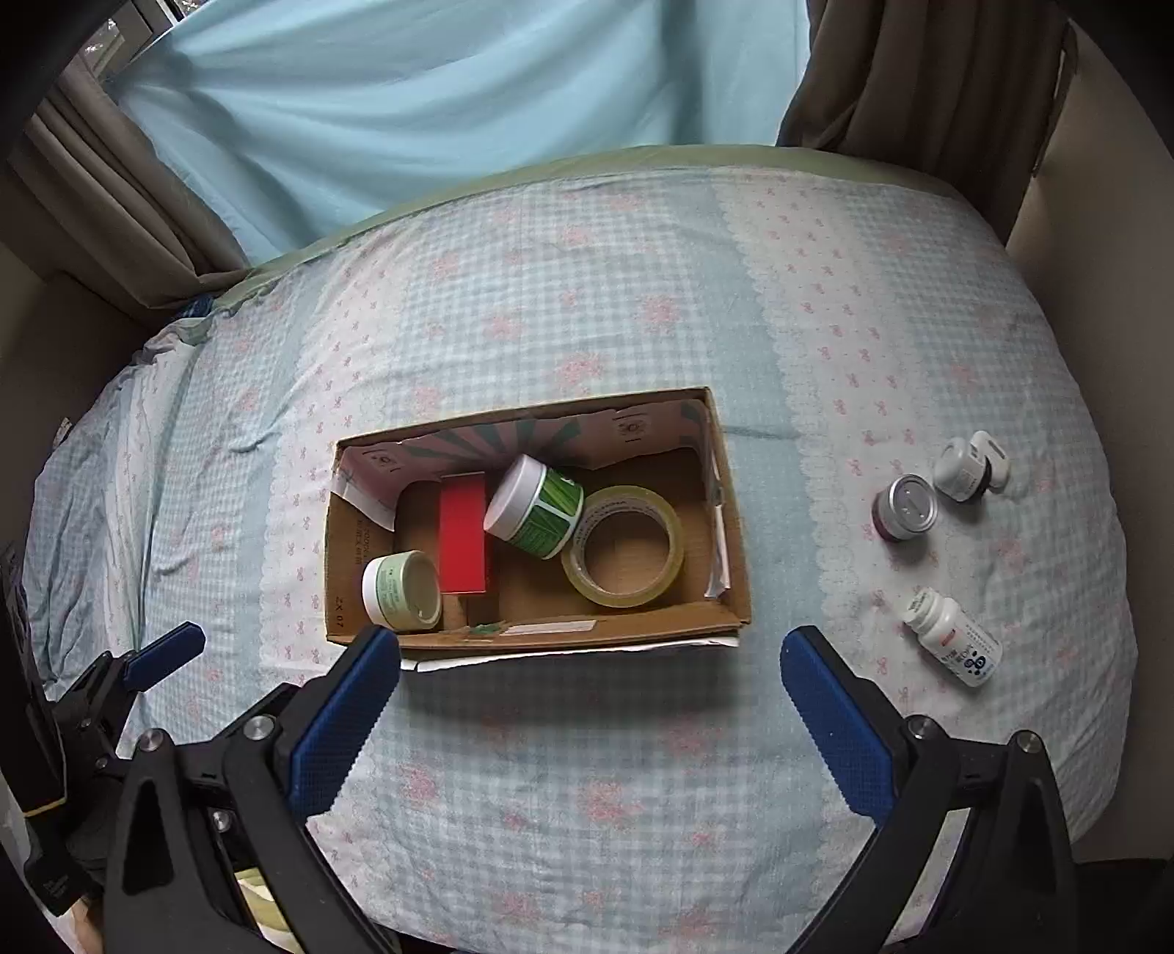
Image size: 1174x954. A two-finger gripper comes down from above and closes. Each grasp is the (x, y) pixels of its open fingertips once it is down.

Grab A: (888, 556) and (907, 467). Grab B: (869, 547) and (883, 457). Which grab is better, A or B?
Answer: A

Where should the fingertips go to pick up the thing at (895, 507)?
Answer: [[884, 475], [917, 548]]

